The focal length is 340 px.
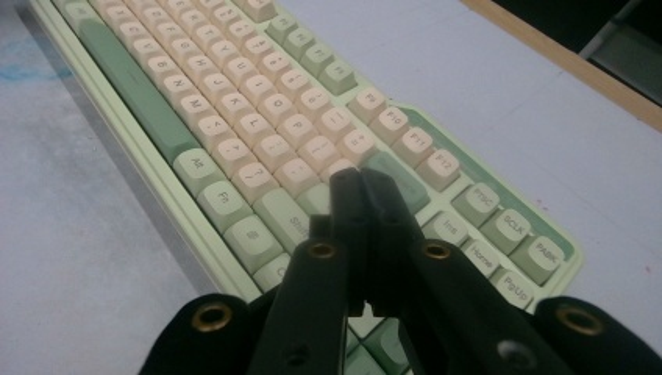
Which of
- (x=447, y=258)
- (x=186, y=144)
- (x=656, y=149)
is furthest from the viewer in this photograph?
(x=656, y=149)

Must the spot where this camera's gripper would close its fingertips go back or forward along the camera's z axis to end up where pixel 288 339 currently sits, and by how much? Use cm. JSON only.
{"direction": "back", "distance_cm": 6.2}

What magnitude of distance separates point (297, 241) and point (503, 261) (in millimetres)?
99

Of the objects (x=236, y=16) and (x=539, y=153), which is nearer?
(x=236, y=16)

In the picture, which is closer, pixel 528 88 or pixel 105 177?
pixel 105 177

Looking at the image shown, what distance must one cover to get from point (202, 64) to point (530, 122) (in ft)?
0.840

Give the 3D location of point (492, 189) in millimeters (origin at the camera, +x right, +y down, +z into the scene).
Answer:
(88, 1, 184)

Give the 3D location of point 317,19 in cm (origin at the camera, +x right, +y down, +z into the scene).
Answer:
(-1.1, -15.3, 30.8)

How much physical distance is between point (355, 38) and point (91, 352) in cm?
28.6

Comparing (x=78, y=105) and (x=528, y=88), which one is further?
(x=528, y=88)

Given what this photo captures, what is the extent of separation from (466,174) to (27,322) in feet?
0.710

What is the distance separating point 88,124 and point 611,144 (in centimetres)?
39.1

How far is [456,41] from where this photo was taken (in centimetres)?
33.2

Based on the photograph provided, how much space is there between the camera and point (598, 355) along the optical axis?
0.051 m

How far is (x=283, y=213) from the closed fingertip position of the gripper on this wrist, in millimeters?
53

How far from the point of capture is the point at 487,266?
6.06 inches

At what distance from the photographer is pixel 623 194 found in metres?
0.253

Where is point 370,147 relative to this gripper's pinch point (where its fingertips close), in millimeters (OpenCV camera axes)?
(13, -28, 70)

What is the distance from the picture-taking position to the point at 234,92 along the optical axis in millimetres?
194

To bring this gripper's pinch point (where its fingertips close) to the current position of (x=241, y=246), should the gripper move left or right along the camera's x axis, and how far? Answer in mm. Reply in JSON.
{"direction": "left", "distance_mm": 47}

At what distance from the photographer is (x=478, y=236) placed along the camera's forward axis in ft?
0.553

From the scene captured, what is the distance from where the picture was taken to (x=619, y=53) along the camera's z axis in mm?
1256

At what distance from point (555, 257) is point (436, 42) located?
237 millimetres

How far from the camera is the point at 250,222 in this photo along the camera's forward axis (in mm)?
151

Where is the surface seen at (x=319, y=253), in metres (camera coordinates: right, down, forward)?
(-0.002, 0.014, 0.071)

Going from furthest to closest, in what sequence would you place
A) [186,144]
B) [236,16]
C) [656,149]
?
[656,149]
[236,16]
[186,144]

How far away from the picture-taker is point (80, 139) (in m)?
0.192
